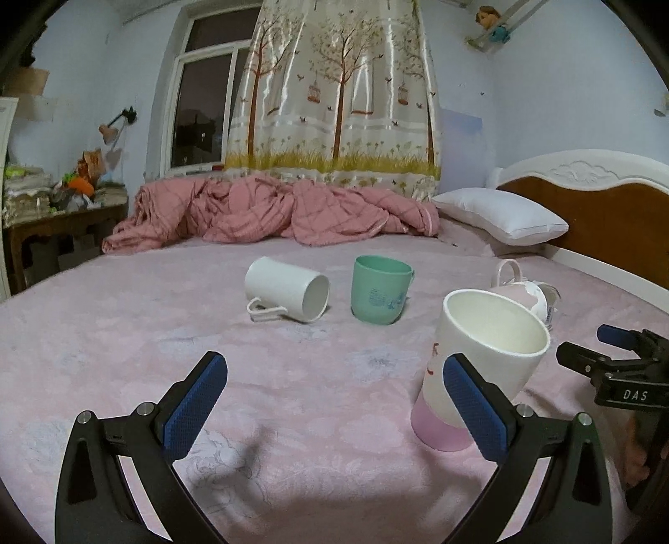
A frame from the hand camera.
> does the spot at pixel (471, 342) exceed 200 millimetres in distance from the camera
(yes/no)
No
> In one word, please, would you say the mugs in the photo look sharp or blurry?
Sharp
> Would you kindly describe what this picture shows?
Several mugs sit on a bed with a pale pink patterned cover, with black gripper jaws in the foreground and a curtained window behind.
> So how far away from us is the green mug at (380, 288) in this picture (millimetres)?
About 352 millimetres
> So how far is the plain white mug at (289, 288) from the spot at pixel (476, 274) (millimetres)?
About 523 millimetres
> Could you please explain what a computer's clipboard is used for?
It temporarily holds copied or cut content so that it can be pasted elsewhere.
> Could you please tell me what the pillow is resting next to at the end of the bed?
The pillow is on the bed next to the headboard, which has a white frame and a brown panel.
